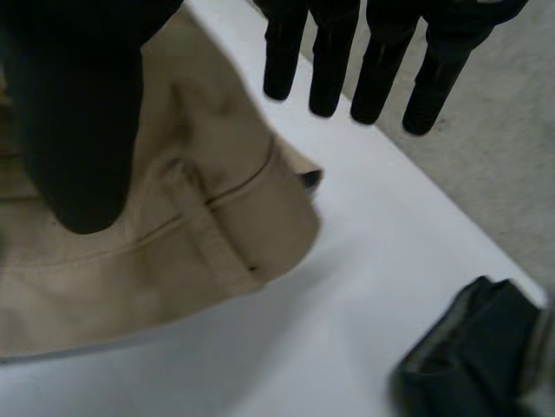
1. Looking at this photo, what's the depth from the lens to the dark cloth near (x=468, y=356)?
The depth is 19.8 cm.
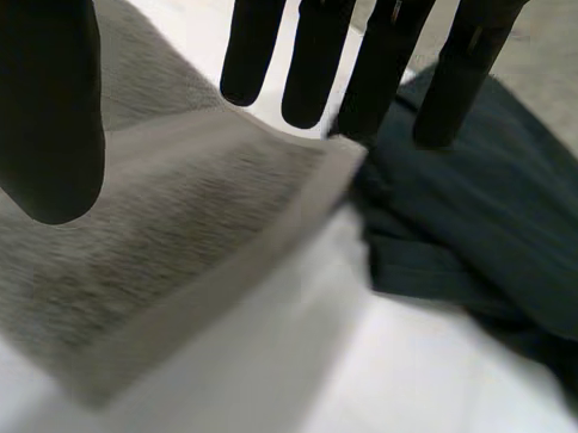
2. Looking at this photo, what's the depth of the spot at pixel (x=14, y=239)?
The depth is 16.3 cm.
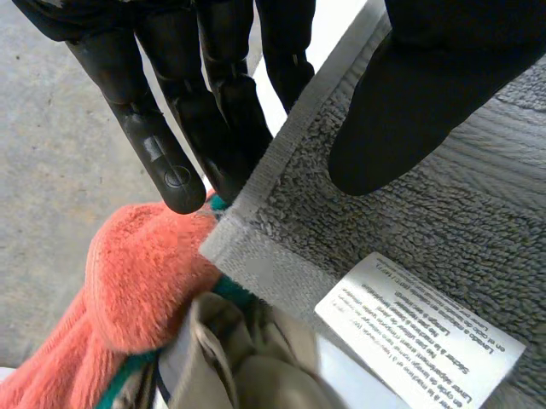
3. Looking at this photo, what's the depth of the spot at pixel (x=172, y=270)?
The depth is 14.4 cm.
